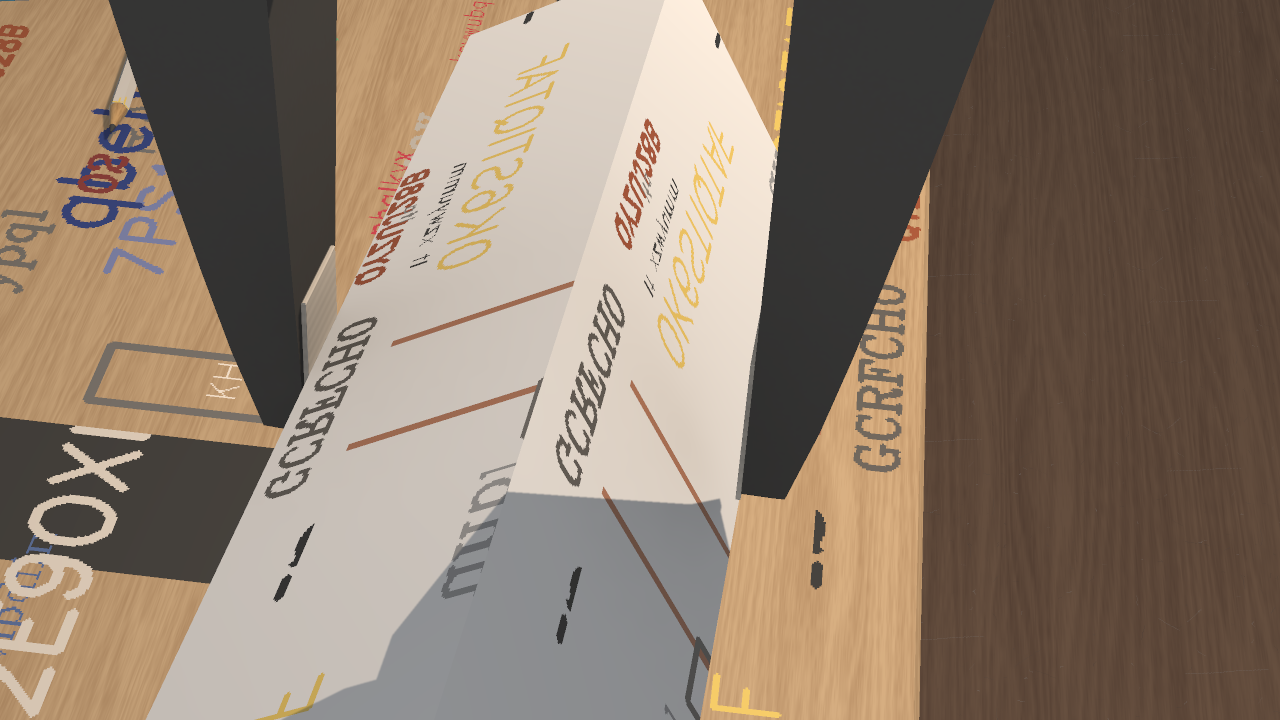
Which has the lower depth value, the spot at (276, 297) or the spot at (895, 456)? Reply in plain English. Comparing the spot at (276, 297) with the spot at (895, 456), the nearer to the camera is the spot at (276, 297).
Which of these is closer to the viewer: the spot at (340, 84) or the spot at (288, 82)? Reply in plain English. For the spot at (340, 84) versus the spot at (288, 82), closer to the camera is the spot at (288, 82).
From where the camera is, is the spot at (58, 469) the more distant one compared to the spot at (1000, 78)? nope
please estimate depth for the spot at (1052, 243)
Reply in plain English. From the lens, the spot at (1052, 243) is about 199.3 cm away.
